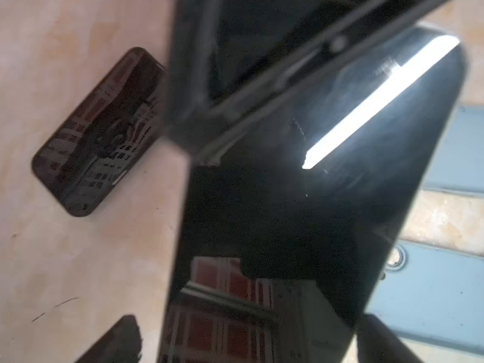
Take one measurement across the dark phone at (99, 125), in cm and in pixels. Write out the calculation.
Actual span ≈ 7.4 cm
Endpoints: (78, 106), (138, 159)
Apparent span = √((138 − 78)² + (159 − 106)²) = 80 px
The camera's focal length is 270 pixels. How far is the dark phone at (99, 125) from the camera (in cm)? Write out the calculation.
Depth = focal length × actual span ÷ apparent span = 270 × 7.4 ÷ 80 = 25.0 cm
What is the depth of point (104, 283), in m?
0.244
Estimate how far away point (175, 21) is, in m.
0.063
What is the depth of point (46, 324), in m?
0.243
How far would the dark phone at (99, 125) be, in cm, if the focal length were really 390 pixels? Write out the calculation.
Depth = focal length × actual span ÷ apparent span = 390 × 7.4 ÷ 80 = 36.1 cm
